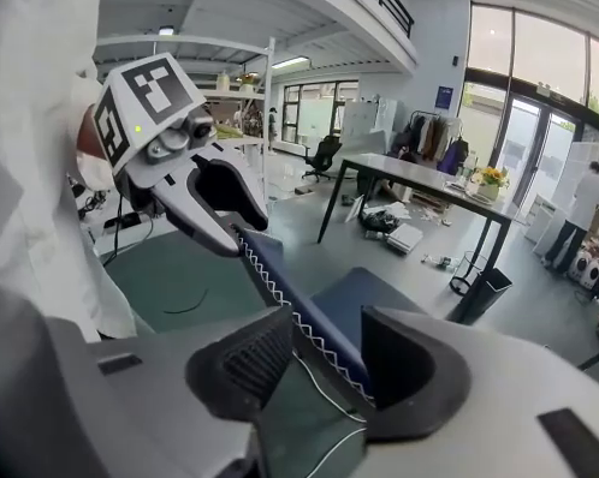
I need to know: is the surface at (437, 193) over 4 ft from the camera?
A. Yes B. No
B
checking depth order, the surface at (380, 58) or the surface at (271, 60) nearer the camera?
A. the surface at (380, 58) B. the surface at (271, 60)
B
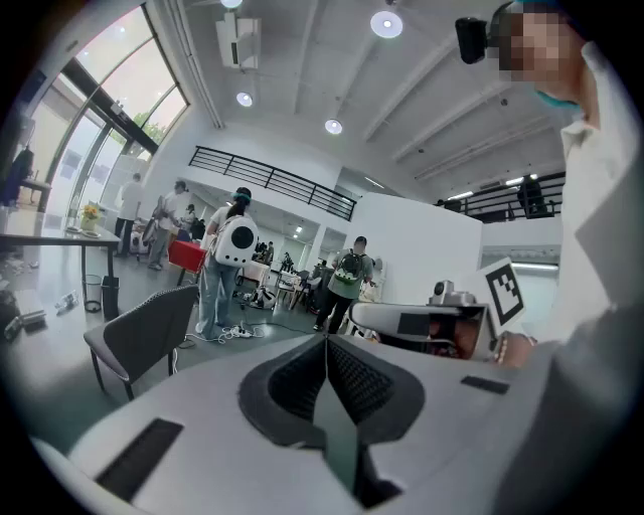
I need to know: is the surface at (423, 212) over 10 ft from the camera?
A. No B. Yes
A
checking depth order, the surface at (387, 254) or the surface at (258, 135) nearer the camera?
A. the surface at (387, 254) B. the surface at (258, 135)
A
